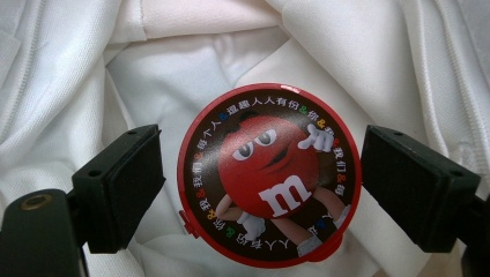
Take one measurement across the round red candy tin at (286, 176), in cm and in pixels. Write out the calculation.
Real size ≈ 6.2 cm
Endpoints: (178, 176), (359, 176)
Apparent size = 359 − 178 = 181 px
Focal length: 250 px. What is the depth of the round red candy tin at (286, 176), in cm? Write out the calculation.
Distance from the camera = focal length × real size ÷ apparent size = 250 × 6.2 ÷ 181 = 8.6 cm
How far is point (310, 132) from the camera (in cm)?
8.8
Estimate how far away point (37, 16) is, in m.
0.120
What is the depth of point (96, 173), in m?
0.067
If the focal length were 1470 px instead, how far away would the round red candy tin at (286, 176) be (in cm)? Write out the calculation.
Distance from the camera = focal length × real size ÷ apparent size = 1470 × 6.2 ÷ 181 = 50.4 cm
